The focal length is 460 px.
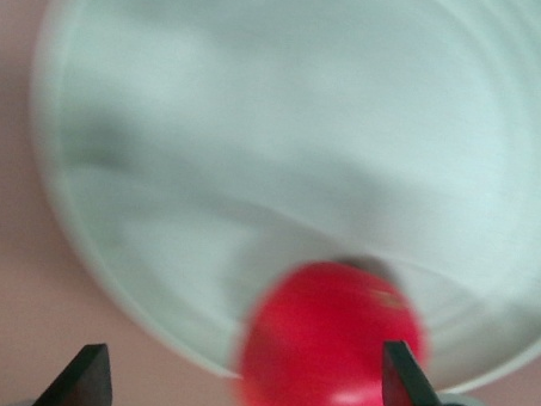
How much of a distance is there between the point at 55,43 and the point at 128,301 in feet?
0.41

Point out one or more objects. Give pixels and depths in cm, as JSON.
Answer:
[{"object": "red fruit", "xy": [330, 357], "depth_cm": 15.7}, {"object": "green plate", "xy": [370, 75], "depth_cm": 16.8}]

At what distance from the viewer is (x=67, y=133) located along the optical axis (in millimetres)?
204

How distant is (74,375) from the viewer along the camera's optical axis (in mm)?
131

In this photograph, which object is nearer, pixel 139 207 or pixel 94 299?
pixel 139 207

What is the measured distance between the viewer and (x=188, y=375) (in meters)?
0.28

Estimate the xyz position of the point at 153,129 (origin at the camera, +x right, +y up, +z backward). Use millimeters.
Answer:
(-51, 32, -202)

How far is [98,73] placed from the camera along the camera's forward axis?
0.19 meters

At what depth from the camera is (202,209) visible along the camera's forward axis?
214 mm

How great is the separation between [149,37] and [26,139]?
0.320 ft

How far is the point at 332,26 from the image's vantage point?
6.46 inches

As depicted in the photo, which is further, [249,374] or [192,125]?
[192,125]

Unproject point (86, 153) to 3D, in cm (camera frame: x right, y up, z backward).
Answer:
(-8.3, 2.3, -20.9)

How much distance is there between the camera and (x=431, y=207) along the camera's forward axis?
18.4 centimetres

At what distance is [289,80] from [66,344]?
9.22 inches

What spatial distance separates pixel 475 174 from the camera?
0.567 feet

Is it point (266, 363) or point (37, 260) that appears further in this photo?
point (37, 260)

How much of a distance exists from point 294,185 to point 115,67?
89mm
